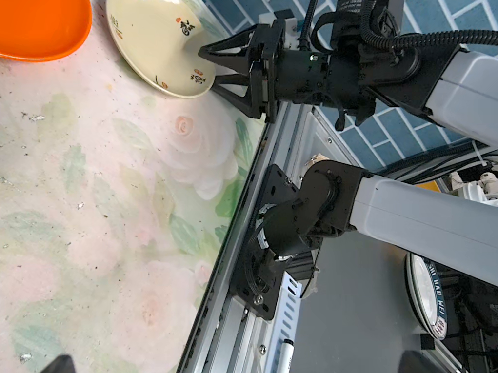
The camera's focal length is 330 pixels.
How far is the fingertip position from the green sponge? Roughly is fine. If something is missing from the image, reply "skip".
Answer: skip
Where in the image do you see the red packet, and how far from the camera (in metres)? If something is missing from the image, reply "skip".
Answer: skip
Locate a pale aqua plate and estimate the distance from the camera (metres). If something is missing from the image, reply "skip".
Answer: skip
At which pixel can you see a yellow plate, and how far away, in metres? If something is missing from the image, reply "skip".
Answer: 149,29, 0.40 meters
